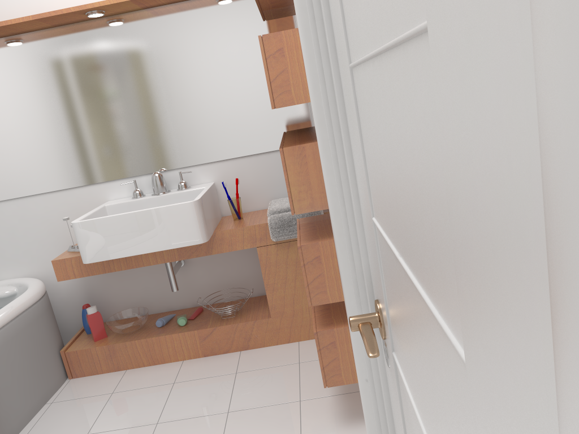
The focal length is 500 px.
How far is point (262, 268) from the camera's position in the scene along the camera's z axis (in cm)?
271

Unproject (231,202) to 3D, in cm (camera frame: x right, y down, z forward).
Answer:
(-32, -8, 281)

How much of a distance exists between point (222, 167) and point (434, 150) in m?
2.69

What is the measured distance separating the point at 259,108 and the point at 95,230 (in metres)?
1.12

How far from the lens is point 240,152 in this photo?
115 inches

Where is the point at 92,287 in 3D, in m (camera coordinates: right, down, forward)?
(-1.23, 0.44, 3.13)

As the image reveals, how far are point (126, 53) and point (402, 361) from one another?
262 centimetres

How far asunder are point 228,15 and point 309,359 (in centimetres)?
190

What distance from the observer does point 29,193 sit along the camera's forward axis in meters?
2.98

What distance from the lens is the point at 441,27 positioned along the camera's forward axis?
25 cm

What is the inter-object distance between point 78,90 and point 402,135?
9.28 ft

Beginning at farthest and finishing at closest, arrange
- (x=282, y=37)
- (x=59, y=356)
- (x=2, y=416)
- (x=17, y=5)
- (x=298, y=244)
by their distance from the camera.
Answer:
(x=59, y=356) > (x=17, y=5) > (x=2, y=416) > (x=298, y=244) > (x=282, y=37)

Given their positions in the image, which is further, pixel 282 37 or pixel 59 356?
pixel 59 356

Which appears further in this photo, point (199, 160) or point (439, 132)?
point (199, 160)

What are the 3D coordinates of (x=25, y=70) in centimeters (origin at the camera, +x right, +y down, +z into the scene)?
(-149, -83, 282)

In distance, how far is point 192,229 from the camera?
2.47m

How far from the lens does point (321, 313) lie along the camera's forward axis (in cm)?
207

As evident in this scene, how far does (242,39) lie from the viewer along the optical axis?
2773mm

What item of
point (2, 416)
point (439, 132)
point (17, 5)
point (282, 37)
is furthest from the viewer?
point (17, 5)

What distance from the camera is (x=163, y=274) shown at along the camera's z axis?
3.11 meters

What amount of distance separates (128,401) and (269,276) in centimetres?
95

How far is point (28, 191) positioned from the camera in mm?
2982

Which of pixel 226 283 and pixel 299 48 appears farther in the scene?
pixel 226 283
